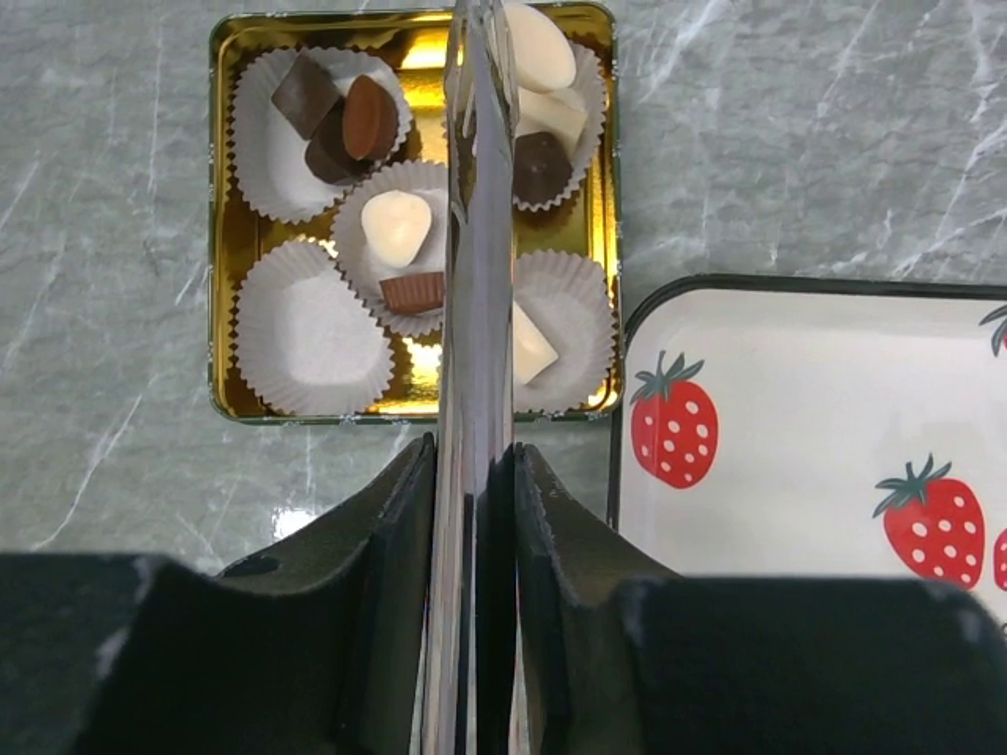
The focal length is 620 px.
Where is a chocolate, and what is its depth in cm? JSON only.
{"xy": [543, 169], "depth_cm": 27.4}
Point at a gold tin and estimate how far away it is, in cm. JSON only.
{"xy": [406, 38], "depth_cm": 27.5}
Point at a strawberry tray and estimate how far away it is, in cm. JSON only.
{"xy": [809, 428], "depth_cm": 29.3}
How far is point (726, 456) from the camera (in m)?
0.293
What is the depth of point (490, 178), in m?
0.150
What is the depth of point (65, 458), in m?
0.305
